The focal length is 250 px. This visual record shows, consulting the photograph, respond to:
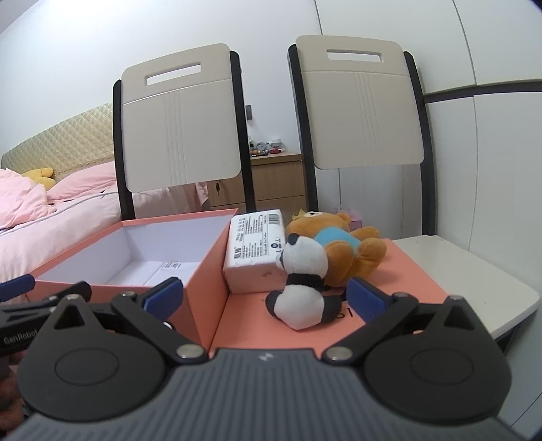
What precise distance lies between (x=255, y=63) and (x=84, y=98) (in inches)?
44.75

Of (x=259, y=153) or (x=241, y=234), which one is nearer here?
(x=241, y=234)

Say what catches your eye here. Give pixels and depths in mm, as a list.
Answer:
- panda [300,282]: 266 mm

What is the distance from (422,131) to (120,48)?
171.1 cm

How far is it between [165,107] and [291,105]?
3.133ft

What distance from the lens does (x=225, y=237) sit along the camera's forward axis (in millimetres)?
380

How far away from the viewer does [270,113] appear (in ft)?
4.348

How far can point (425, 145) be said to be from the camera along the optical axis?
51.6cm

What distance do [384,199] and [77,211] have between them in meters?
0.992

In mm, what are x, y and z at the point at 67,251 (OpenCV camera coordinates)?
(-361, 59, 361)

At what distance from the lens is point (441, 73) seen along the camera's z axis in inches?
16.29

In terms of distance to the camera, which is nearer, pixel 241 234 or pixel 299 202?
pixel 241 234

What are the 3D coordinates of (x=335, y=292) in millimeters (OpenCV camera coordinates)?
(98, 100, 327)

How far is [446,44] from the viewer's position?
1.164 ft

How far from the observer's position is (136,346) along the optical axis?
0.053m

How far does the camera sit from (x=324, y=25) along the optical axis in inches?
44.13

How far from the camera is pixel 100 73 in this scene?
119.0 centimetres

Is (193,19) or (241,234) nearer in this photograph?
(241,234)
